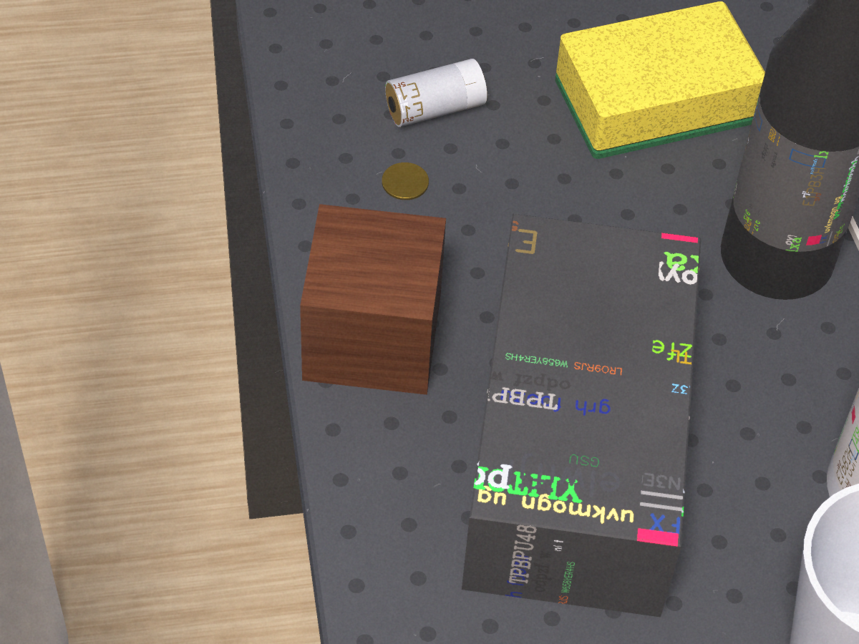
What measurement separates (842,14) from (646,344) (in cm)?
17.2

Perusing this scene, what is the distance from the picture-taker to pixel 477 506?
0.826m

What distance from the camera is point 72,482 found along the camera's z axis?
1801 millimetres

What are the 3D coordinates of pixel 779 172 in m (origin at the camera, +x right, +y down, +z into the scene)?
(0.167, -0.071, 0.913)

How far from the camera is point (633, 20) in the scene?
1047 millimetres

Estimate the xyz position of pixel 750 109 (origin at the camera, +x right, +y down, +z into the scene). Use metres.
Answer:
(0.175, -0.116, 1.042)

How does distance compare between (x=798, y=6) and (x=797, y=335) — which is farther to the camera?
(x=798, y=6)

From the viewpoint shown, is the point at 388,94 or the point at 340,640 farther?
the point at 388,94

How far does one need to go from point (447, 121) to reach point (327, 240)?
0.161m

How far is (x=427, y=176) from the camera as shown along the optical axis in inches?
40.18

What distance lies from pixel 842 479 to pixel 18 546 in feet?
2.234

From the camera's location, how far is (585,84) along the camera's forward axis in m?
1.019

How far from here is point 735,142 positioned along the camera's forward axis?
1.046 metres

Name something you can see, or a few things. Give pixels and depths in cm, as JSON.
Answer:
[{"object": "cube", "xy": [371, 299], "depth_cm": 89.6}, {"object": "box", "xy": [586, 418], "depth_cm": 85.6}]

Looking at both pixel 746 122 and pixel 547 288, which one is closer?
pixel 547 288

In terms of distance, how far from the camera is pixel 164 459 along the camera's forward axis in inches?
71.65

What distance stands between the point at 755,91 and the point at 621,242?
16.6 cm

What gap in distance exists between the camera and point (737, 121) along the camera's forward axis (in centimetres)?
104.8
